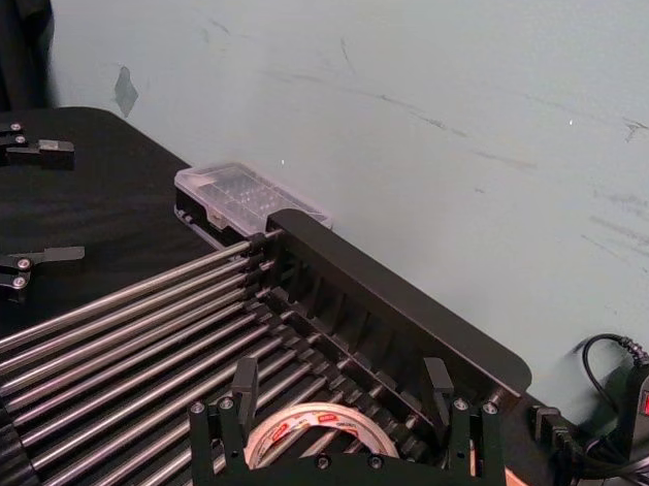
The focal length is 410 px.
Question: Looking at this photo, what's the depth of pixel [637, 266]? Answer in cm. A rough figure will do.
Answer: about 26 centimetres

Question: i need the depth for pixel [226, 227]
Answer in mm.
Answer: about 397 millimetres

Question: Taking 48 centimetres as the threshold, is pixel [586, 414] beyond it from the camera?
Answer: no

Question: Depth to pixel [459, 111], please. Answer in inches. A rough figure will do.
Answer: about 12 inches

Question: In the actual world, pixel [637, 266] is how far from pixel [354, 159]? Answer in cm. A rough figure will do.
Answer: about 24 centimetres

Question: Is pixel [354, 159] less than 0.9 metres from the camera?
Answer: yes

